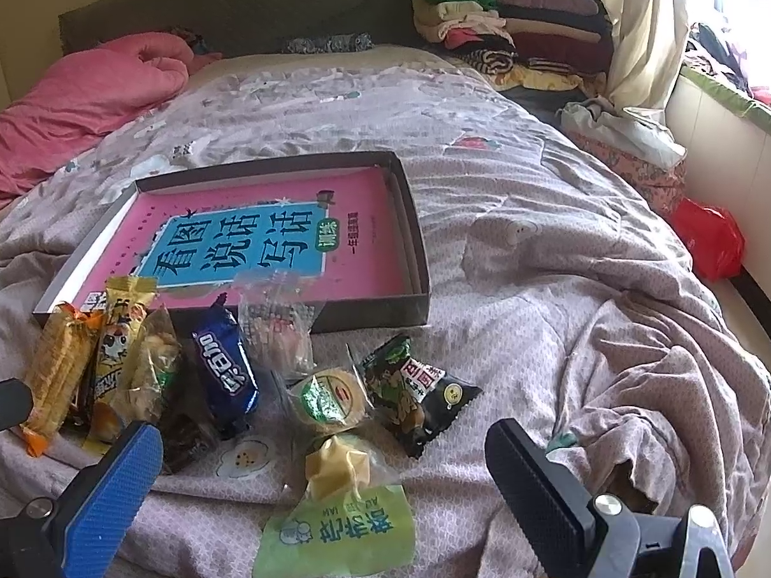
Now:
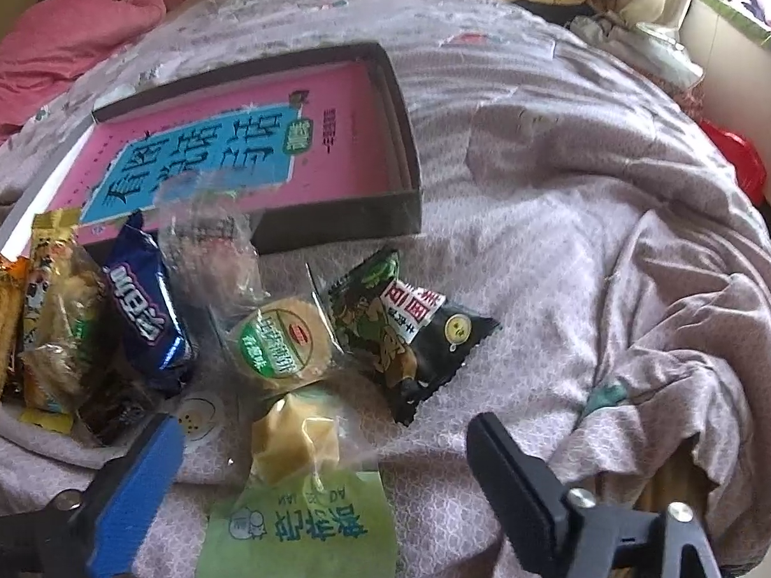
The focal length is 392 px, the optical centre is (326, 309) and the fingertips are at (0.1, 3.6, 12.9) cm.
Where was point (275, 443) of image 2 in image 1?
[326, 468]
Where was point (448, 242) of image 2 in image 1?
[446, 331]
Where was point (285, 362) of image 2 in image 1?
[333, 413]
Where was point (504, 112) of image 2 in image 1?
[495, 224]
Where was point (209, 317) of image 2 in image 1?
[273, 379]
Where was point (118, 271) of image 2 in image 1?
[205, 337]
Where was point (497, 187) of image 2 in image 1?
[485, 285]
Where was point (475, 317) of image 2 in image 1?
[465, 386]
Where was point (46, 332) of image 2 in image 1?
[129, 378]
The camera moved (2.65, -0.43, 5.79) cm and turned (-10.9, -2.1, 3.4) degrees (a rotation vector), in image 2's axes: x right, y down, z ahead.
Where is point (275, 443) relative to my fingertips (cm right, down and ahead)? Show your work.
In image 1: (326, 468)
Lens distortion: small
Corrected for the turn = (326, 468) rotated by (10.9, 2.1, -3.4) degrees = (347, 386)
Shift in x = 347 - 275 = 72 px
Pixels from centre = 347 - 326 = 21 px
Depth = (focal length · move right - pixels from centre · move ahead) / shift = (392 · 2.65 - 21 · 5.79) / 72 = (1038.8 - 121.59) / 72 = 917.21 / 72 = 12.7 cm
Right of the camera ≈ -1.7 cm
Down from the camera ≈ 4.6 cm
Offset = (right, down, depth) - fingertips = (-1.7, 4.6, 12.7) - (0.1, 3.6, 12.9) = (-1.8, 1.0, -0.2) cm
Between the fingers? yes
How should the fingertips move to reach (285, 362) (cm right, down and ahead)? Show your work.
In image 1: (333, 413)
Lens distortion: small
Corrected for the turn = (333, 413) rotated by (10.9, 2.1, -3.4) degrees = (351, 335)
Shift in x = 351 - 285 = 66 px
Pixels from centre = 351 - 326 = 25 px
Depth = (focal length · move right - pixels from centre · move ahead) / shift = (392 · 2.65 - 25 · 5.79) / 66 = (1038.8 - 144.75) / 66 = 894.05 / 66 = 13.5 cm
Right of the camera = (x - centre x) · depth / focal length = (285 - 326) · 13.5 / 392 = -1.4 cm
Down from the camera = (y - centre y) · depth / focal length = (362 - 309) · 13.5 / 392 = 1.8 cm
Offset = (right, down, depth) - fingertips = (-1.4, 1.8, 13.5) - (0.1, 3.6, 12.9) = (-1.5, -1.8, 0.6) cm
Between the fingers? maybe
